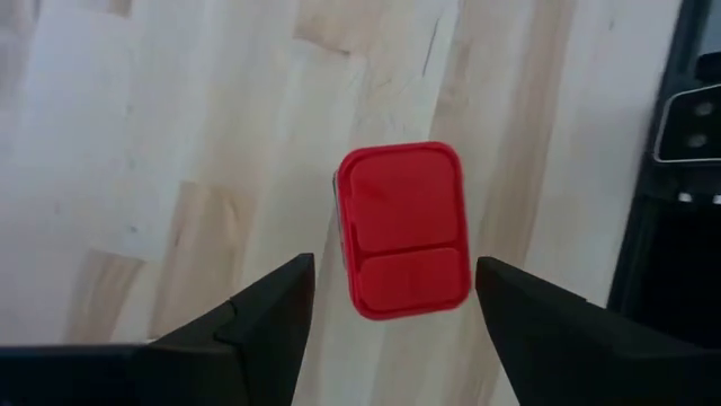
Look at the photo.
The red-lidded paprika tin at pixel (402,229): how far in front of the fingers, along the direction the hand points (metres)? 0.028 metres forward.
